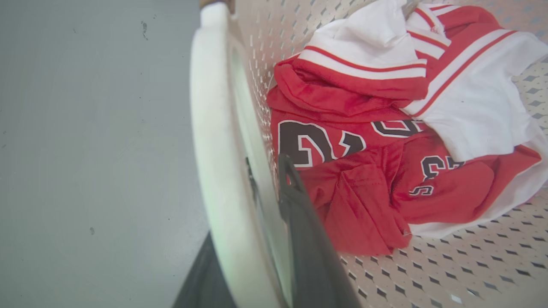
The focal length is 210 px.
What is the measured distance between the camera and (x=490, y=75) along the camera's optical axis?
0.616 ft

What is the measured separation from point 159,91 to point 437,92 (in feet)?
1.492

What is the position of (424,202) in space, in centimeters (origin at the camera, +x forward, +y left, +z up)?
(20.3, -14.9, -5.5)

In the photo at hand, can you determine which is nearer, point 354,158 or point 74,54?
point 354,158

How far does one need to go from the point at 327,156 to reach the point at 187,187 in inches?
12.28

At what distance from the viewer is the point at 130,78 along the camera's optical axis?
1.391ft

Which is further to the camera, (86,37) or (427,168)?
(86,37)

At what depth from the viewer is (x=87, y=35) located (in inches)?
16.77

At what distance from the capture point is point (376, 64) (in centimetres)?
19.6

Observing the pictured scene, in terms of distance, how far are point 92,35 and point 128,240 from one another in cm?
43.6

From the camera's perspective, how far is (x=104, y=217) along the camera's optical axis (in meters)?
0.410

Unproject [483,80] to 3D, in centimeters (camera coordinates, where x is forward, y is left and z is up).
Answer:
(18.9, -20.0, 6.4)

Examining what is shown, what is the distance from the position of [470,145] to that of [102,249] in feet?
2.004

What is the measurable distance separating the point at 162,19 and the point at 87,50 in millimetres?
171

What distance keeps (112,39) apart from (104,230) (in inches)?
15.60

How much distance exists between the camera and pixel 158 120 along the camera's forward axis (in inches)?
16.50

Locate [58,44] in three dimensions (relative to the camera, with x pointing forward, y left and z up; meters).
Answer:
(0.423, 0.463, 0.222)

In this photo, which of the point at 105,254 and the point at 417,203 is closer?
the point at 417,203

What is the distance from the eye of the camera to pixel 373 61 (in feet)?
0.644

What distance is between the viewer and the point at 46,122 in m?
0.414

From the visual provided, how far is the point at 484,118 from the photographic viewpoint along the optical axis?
19.3cm
